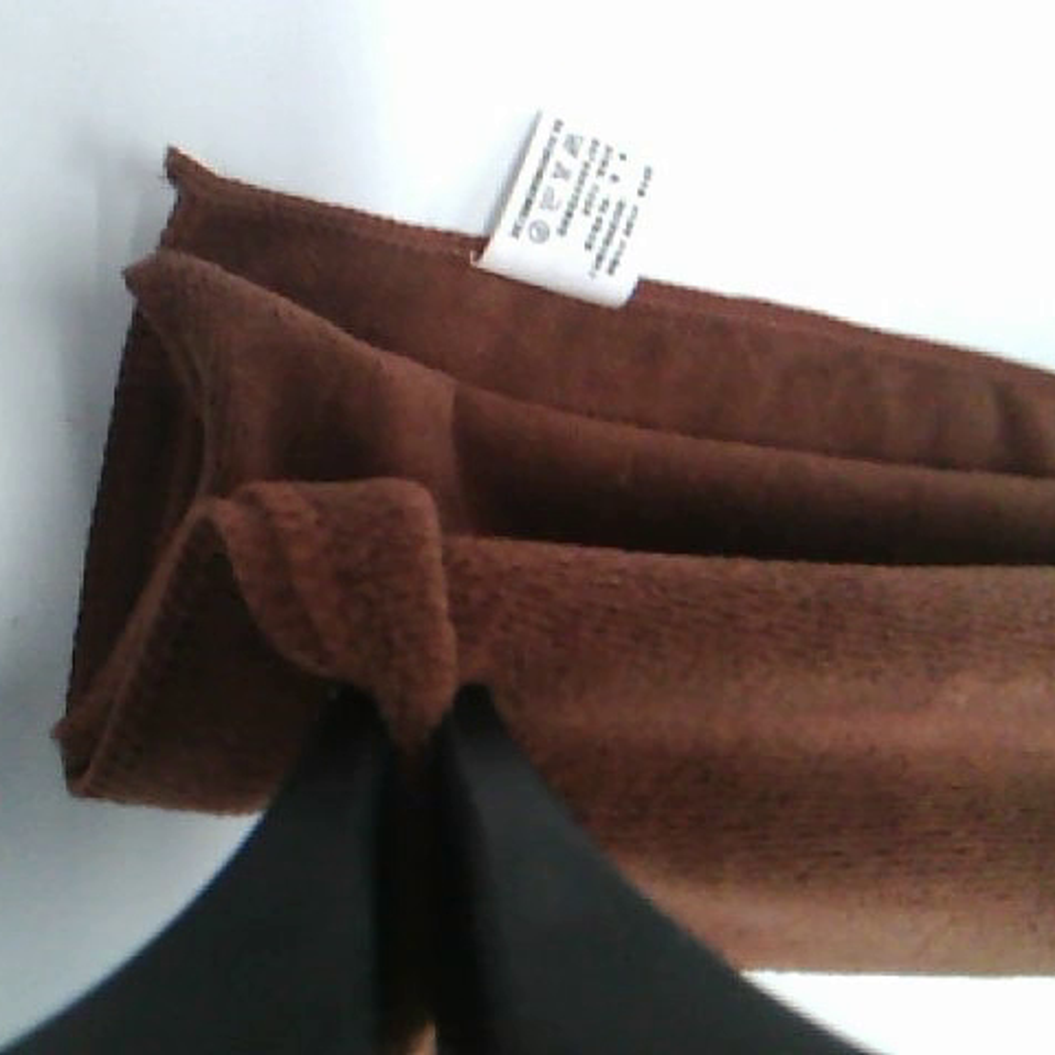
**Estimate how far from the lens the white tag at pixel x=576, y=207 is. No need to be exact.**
8 in.

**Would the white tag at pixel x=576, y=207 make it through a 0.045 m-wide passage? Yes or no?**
Yes.

